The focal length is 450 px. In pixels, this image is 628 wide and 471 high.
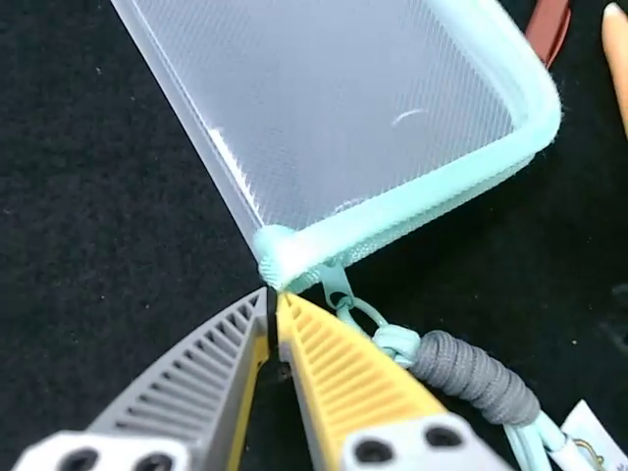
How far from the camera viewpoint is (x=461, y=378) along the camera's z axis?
5.16 inches

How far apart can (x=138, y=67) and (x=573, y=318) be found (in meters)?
0.174

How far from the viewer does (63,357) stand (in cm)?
13.2

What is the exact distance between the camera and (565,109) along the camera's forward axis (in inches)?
6.83

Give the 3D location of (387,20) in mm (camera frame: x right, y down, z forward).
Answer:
(33, -83, 178)

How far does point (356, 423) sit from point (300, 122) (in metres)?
0.108

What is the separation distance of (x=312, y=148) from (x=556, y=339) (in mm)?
103

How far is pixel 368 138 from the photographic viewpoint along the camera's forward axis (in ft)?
0.522

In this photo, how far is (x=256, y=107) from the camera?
157mm

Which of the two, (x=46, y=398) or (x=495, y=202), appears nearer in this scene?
(x=46, y=398)

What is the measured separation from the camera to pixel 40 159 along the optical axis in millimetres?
150

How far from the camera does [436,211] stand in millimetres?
151

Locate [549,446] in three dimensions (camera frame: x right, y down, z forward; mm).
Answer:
(73, 65, 133)

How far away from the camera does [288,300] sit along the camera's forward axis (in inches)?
4.71

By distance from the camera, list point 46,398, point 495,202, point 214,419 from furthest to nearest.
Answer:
point 495,202
point 46,398
point 214,419

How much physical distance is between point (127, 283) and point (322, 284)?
2.41 inches

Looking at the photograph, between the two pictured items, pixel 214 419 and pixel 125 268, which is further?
pixel 125 268

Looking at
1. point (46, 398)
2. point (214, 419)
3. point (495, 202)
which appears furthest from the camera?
point (495, 202)

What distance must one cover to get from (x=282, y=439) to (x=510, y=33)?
0.161 m

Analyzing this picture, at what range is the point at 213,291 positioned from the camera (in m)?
0.141

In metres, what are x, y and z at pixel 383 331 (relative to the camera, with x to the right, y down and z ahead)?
(0.024, 0.031, 0.134)

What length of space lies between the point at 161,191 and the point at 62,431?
0.076 metres
